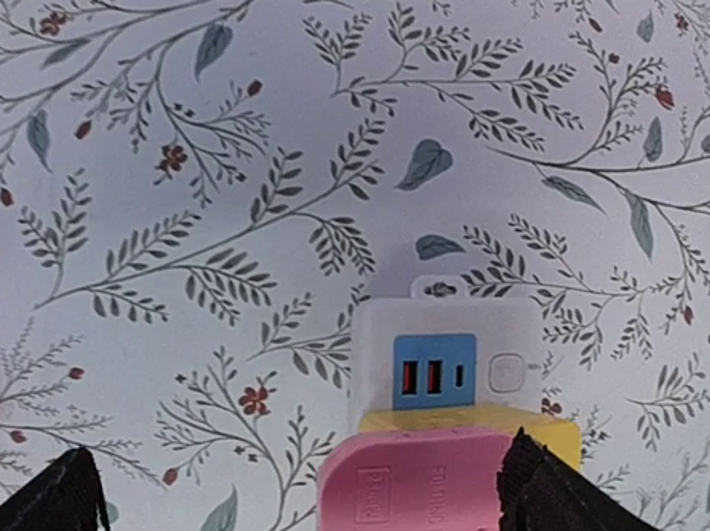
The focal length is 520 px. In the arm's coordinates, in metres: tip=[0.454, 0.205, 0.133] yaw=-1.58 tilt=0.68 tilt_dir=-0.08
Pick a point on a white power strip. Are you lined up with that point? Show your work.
White power strip: at (503, 326)
Spot straight below the gripper: (286, 404)
Gap right in the picture ≈ 0.087 m
Gap up in the picture ≈ 0.029 m
Picture right, in the arm's axes = (cos(yaw), sin(yaw)) = (cos(-1.58), sin(-1.58)) = (-0.009, -1.000)
Picture up, in the arm's axes = (-sin(yaw), cos(yaw)) = (1.000, -0.009)
Move = gap right · picture right + gap up · picture up = 0.087 · (-0.009, -1.000) + 0.029 · (1.000, -0.009) = (0.028, -0.087) m
Goal = tip + move = (0.454, 0.205) + (0.028, -0.087) = (0.482, 0.118) m
Distance to move = √(0.028² + (-0.087)²) = 0.091 m
Lined up (within 0.02 m)? 0.091 ≥ 0.02, so no
